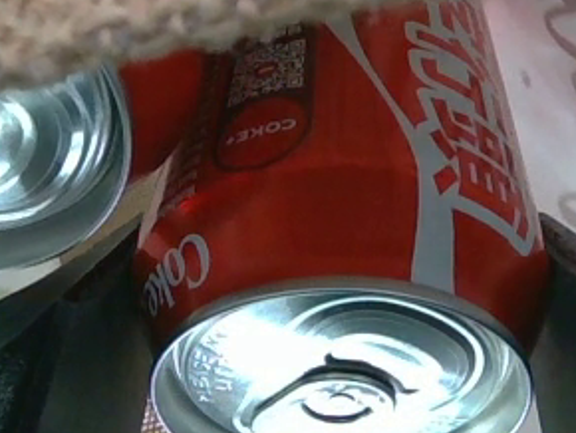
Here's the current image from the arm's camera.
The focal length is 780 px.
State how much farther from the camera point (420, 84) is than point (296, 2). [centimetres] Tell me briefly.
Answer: Roughly 6.9 cm farther from the camera.
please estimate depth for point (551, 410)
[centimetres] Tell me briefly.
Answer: Roughly 12.4 cm from the viewpoint.
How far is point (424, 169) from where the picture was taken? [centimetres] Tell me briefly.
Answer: 10.4 cm from the camera.
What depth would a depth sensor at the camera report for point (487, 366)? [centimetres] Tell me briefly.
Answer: The depth is 11.0 cm.
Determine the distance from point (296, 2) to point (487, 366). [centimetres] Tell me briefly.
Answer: Roughly 8.0 cm.
